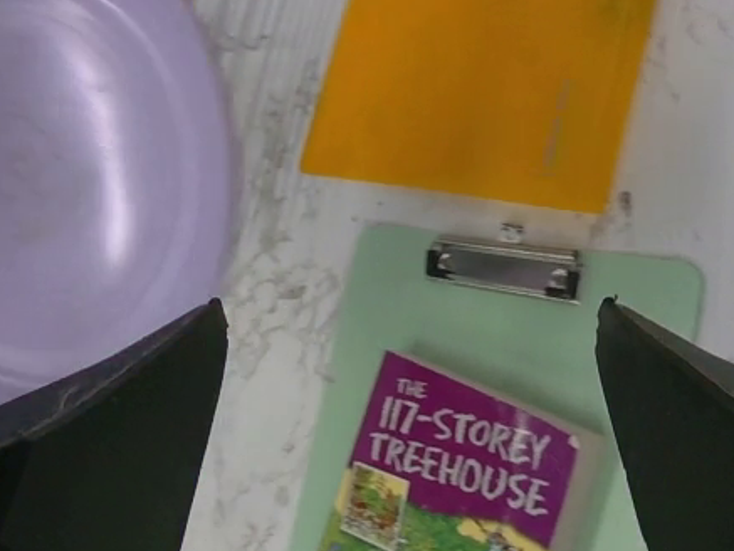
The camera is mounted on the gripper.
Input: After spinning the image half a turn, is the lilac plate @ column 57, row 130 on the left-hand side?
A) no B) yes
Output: A
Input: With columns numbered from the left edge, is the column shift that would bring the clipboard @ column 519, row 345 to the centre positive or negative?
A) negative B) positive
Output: A
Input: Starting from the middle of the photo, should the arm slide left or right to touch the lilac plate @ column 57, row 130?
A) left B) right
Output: A
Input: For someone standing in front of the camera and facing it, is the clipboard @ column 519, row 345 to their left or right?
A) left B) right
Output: A
